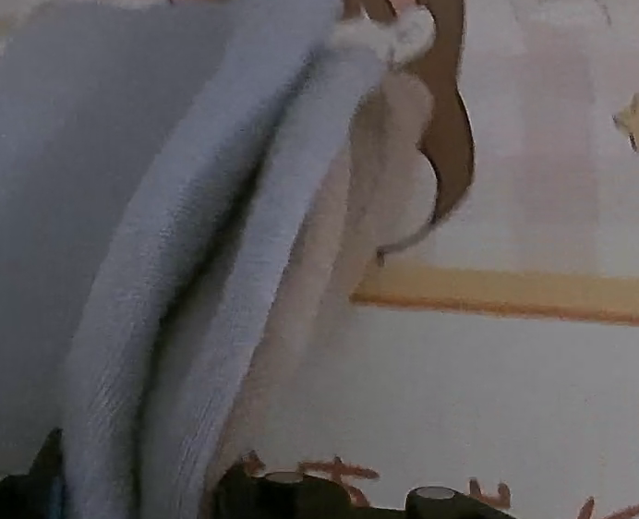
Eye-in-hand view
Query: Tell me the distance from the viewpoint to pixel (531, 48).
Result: Approximately 9.7 in.
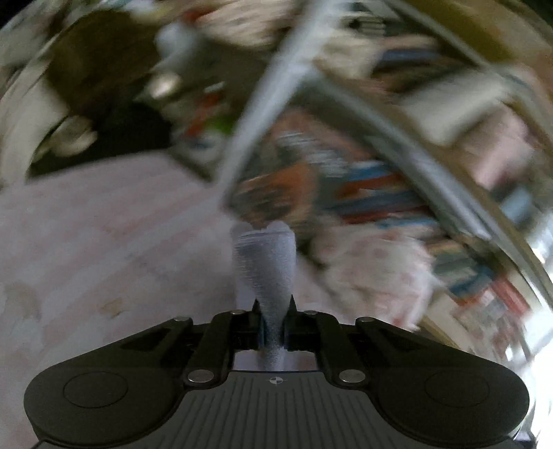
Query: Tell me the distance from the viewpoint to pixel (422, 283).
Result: Approximately 15.2 in.
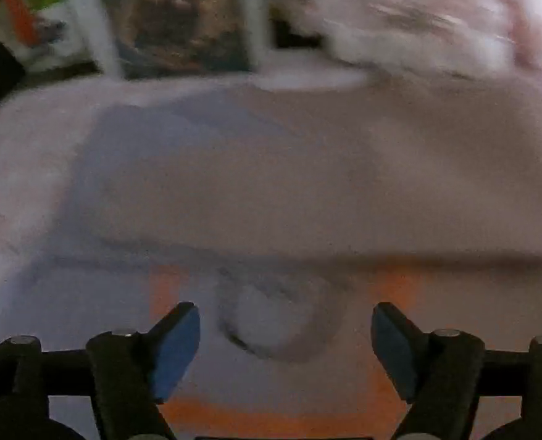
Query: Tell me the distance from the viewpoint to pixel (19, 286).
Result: Approximately 11.2 in.
